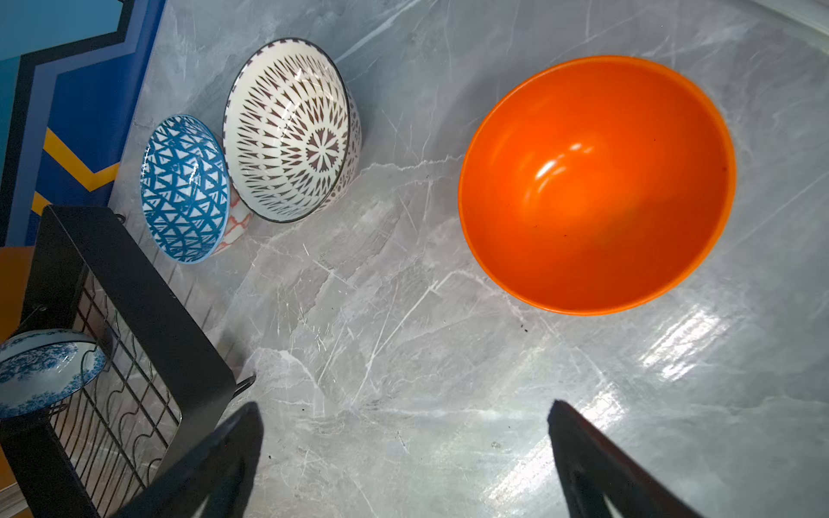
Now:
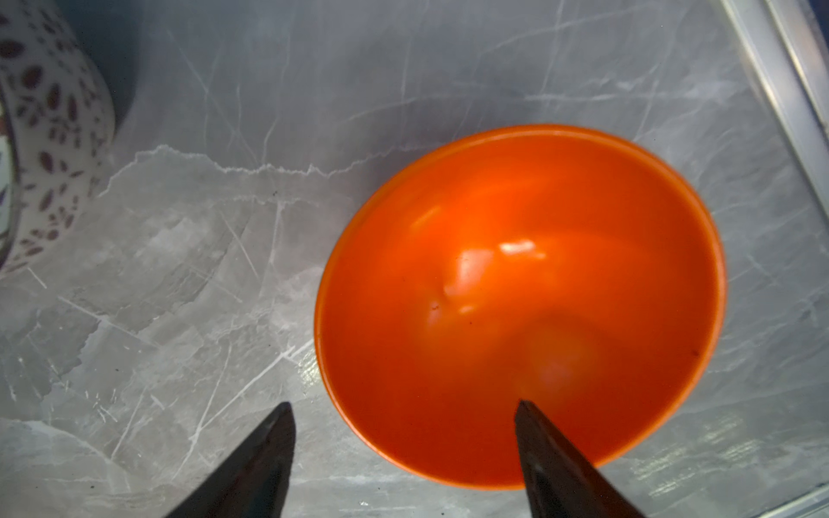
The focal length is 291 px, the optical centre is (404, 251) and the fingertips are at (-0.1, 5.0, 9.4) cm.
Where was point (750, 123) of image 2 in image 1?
[775, 42]
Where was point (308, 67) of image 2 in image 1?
[446, 105]
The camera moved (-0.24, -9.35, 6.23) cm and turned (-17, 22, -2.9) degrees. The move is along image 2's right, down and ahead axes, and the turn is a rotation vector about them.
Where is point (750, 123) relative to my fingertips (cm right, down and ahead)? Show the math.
Same point in image 1: (775, 42)
Lens distortion: small
With the camera's turn undone = (775, 42) rotated by (17, -22, 2.9) degrees = (627, 4)
Shift in x = 627 - 750 = -123 px
Pixels from centre = 627 - 404 = 223 px
Depth = (focal length * move right - pixels from centre * move ahead) / shift = (291 * (-0.24) - 223 * 6.23) / (-123) = (-69.84 - 1389.29) / (-123) = -1459.13 / (-123) = 11.9 cm
Right of the camera: about 14.2 cm
Down from the camera: about -4.9 cm
From the fingertips = (right, down, depth) - fingertips = (14.2, -4.9, 11.9) - (-0.1, 5.0, 9.4) = (14.3, -9.9, 2.5) cm
Between the fingers? no
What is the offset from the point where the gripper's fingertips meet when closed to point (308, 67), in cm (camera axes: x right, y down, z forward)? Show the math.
Same point in image 1: (446, 105)
Lens distortion: small, but non-square pixels can throw off triangulation
Estimated depth: about 11.0 cm
Right of the camera: about -3.6 cm
Down from the camera: about -6.5 cm
From the fingertips = (right, down, depth) - fingertips = (-3.6, -6.5, 11.0) - (-0.1, 5.0, 9.4) = (-3.5, -11.5, 1.6) cm
Between the fingers? no
